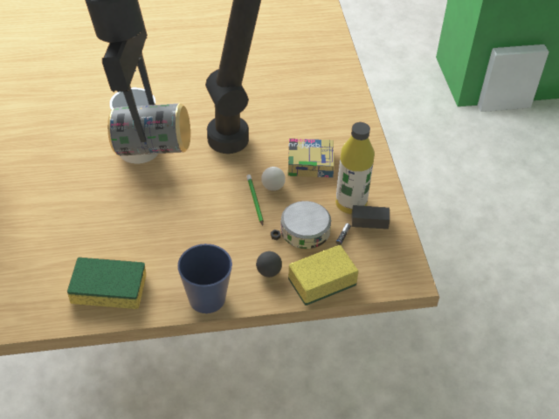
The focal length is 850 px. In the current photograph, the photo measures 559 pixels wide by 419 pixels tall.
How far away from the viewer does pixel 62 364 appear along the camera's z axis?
229.9 cm

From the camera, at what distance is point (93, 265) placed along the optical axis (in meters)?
1.358

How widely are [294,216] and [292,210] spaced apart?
0.014m

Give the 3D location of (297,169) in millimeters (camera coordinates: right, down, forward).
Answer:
(32, -72, 1534)

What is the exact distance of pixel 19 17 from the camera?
184.7 cm

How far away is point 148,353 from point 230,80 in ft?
3.577

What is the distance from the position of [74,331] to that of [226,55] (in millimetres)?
520

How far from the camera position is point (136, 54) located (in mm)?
1204

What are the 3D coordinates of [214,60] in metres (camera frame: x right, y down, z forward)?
(-0.135, -0.309, 1.765)

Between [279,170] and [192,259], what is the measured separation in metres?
0.262

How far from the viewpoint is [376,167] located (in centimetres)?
156.9

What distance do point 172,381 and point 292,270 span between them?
1031 mm

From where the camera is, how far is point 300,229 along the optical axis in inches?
55.79

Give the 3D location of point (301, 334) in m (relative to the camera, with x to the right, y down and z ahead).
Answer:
(0.062, 0.351, 2.381)

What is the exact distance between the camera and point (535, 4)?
2752 mm

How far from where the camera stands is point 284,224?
1425 mm

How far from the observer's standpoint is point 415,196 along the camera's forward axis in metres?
2.747

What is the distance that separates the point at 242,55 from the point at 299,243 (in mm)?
332
